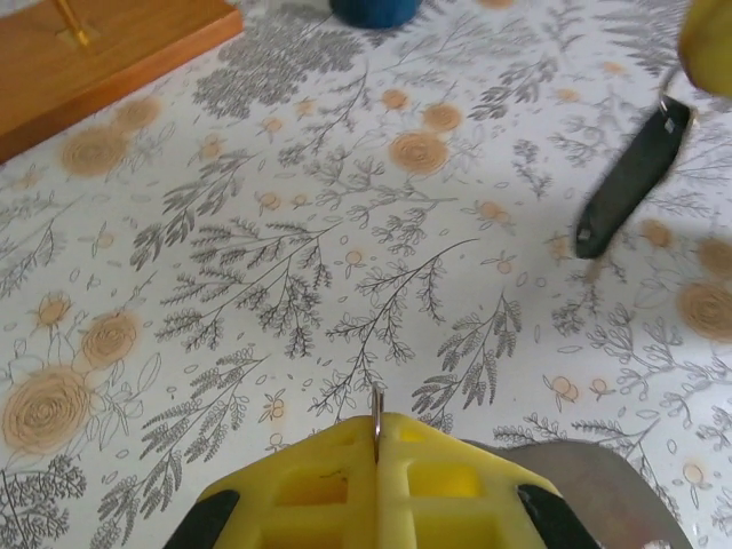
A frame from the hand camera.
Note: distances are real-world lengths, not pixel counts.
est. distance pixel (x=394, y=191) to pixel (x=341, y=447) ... 23.0 cm
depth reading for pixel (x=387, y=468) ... 6.9 cm
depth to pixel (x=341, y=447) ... 7.7 cm
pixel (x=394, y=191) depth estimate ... 29.0 cm
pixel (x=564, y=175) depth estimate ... 30.3 cm
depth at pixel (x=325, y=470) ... 7.2 cm
